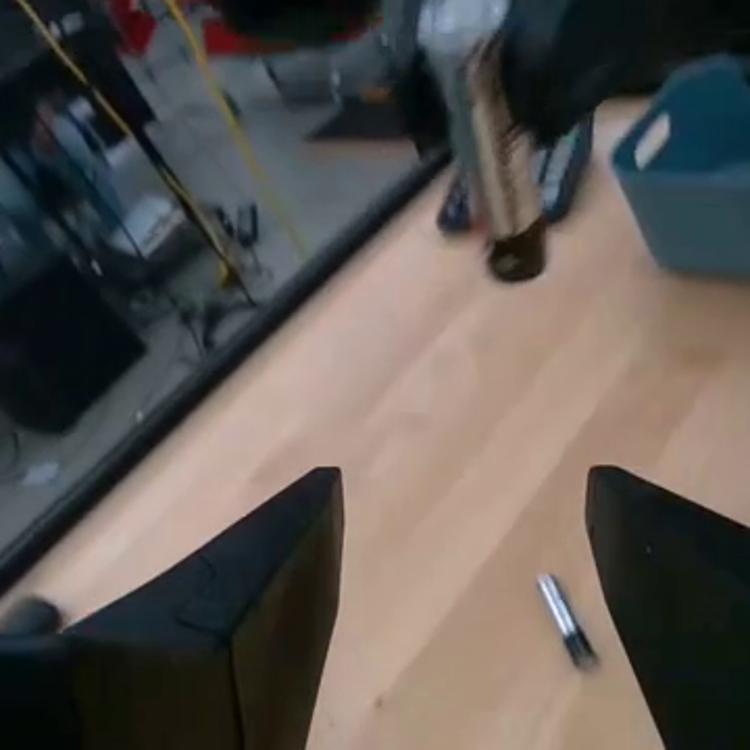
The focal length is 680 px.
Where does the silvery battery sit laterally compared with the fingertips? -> Right 6.3 cm
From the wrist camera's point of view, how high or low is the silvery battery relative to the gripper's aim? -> Down 14.8 cm
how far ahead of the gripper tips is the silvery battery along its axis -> ~14.9 cm
